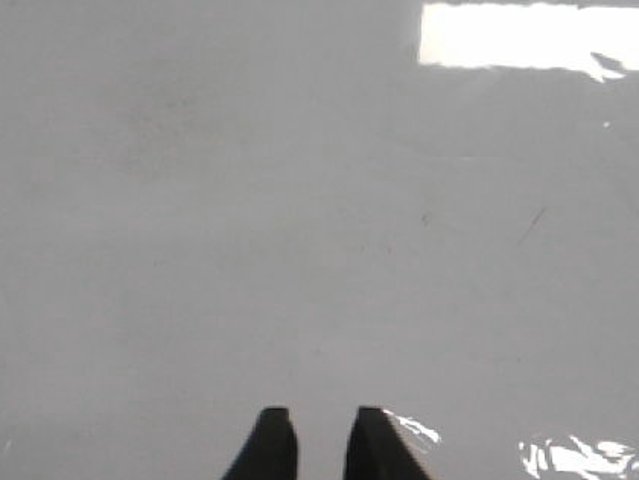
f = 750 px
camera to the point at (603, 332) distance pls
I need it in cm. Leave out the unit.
24.5
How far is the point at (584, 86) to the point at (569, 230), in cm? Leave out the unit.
5.0
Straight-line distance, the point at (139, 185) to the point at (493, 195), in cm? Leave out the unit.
12.0
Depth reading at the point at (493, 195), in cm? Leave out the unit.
25.2
